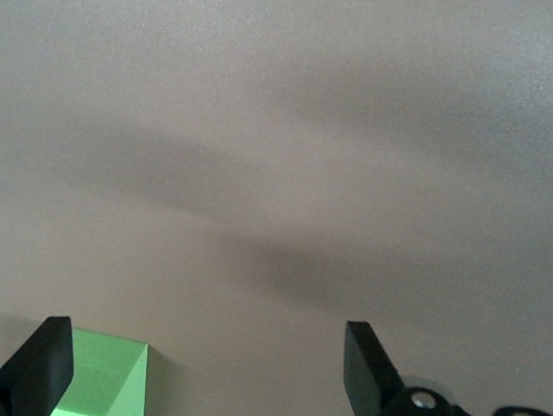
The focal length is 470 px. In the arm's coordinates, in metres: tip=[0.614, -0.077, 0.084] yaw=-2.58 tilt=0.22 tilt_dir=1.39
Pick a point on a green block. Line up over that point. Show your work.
Green block: pixel (97, 415)
Where the gripper would land: (244, 242)
Gap right in the image ≈ -0.067 m
Gap up in the image ≈ -0.073 m
Image right, in the arm's axes = (cos(yaw), sin(yaw)) = (cos(-2.58), sin(-2.58)) = (-0.846, -0.533)
Image up, in the arm's axes = (-sin(yaw), cos(yaw)) = (0.533, -0.846)
Move = gap right * image right + gap up * image up = -0.067 * (-0.846, -0.533) + (-0.073) * (0.533, -0.846) = (0.018, 0.097) m
New position = tip + move = (0.614, -0.077) + (0.018, 0.097) = (0.632, 0.020) m
Distance to move = sqrt(0.018^2 + 0.097^2) = 0.099 m
Lined up before the move (within 0.02 m)? 0.099 >= 0.02, so no
